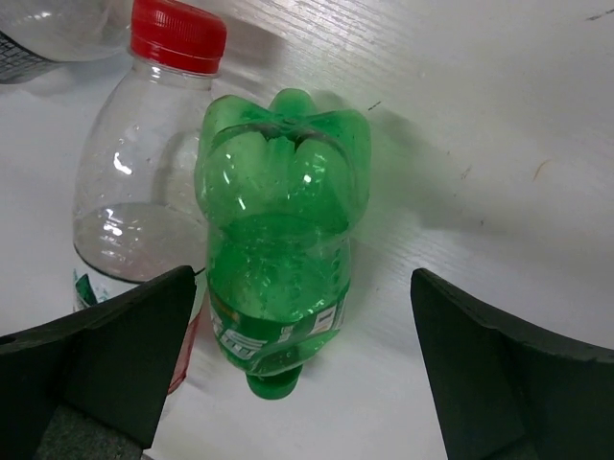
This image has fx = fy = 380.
Which piece, right or left, would the red-capped bottle at 134,192 land in if the picture were sliced top to bottom at a point between the green bottle at 283,219 and the red-capped bottle at 134,192?
Left
If the image were rotated 180 degrees, which side of the red-capped bottle at 134,192 would the green bottle at 283,219 be on, left or right?
Left
